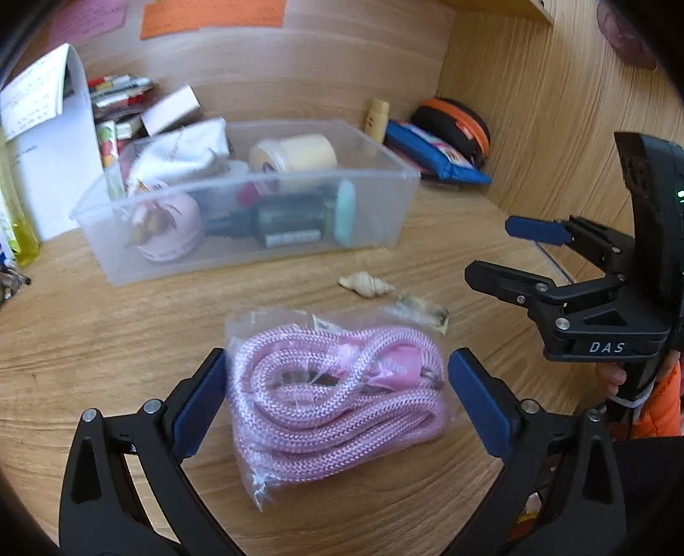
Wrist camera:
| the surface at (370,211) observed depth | 8 in |
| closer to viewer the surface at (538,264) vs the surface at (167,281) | the surface at (167,281) |
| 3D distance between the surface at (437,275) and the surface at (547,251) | 9 in |
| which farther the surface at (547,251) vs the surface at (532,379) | the surface at (547,251) |
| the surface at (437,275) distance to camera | 9 in |
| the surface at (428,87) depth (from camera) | 15 in |
